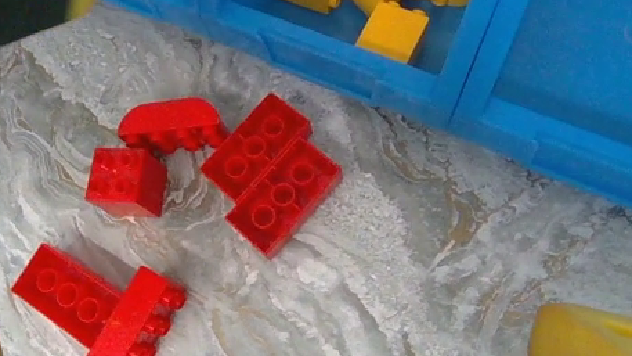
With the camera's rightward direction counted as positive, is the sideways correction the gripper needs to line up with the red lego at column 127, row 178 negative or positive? negative
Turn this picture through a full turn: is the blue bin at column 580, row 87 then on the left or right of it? right
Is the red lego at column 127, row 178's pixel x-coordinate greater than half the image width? no
